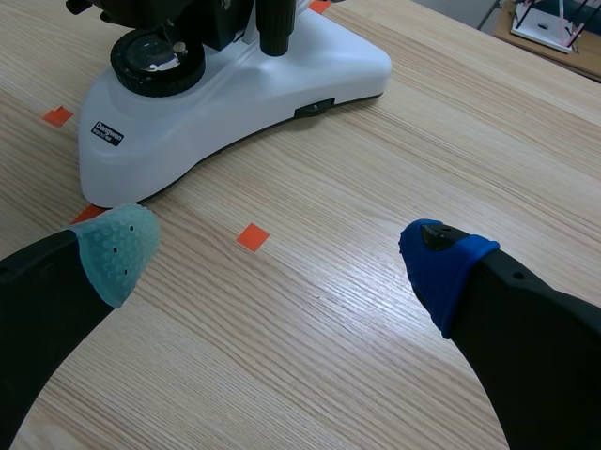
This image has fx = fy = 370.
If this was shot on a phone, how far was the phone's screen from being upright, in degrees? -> 63 deg
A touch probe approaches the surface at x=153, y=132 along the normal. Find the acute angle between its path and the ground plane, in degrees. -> 65 deg
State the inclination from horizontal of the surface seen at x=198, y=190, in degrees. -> 0 deg
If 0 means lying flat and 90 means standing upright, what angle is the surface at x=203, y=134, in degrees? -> 85 deg
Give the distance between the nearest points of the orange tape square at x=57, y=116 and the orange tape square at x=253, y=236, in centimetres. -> 19.5cm
